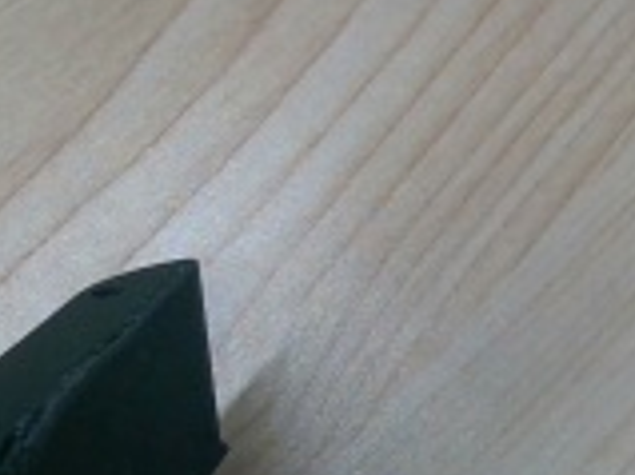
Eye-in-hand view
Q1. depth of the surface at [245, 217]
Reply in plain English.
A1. Maybe 4.7 in.

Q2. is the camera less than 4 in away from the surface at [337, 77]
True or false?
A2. False

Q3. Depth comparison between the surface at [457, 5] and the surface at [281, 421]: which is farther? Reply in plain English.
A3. The surface at [457, 5], it's more distant.

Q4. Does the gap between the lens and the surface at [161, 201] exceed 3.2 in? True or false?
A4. True

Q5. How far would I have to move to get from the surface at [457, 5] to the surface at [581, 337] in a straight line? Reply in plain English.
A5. ~2.2 in

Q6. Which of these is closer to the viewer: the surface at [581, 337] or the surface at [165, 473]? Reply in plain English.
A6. The surface at [165, 473] is closer to the camera.

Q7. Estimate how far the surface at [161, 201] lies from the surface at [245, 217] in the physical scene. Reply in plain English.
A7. Somewhere around 0.5 in.

